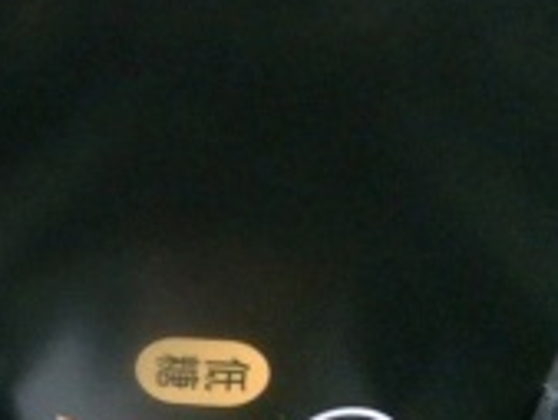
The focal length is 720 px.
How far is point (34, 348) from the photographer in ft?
0.231

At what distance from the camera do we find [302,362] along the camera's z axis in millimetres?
74

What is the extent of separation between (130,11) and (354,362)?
0.133 feet

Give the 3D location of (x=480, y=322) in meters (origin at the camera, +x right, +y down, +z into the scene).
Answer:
(0.019, 0.011, 0.073)

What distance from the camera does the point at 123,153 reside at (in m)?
0.062

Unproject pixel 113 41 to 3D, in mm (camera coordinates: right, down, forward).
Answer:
(-13, -14, 58)

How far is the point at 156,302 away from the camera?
6.9 cm

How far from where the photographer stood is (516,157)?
2.58 inches

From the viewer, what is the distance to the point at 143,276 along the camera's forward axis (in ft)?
0.222

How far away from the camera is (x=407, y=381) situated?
0.248ft

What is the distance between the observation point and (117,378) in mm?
73

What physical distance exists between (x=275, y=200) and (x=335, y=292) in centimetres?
1.1

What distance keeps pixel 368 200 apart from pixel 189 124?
17mm

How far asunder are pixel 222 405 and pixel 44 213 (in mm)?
28

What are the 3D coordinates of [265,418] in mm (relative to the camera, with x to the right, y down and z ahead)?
(-1, 22, 76)

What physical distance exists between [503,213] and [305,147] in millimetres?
19

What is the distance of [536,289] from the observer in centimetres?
7.2
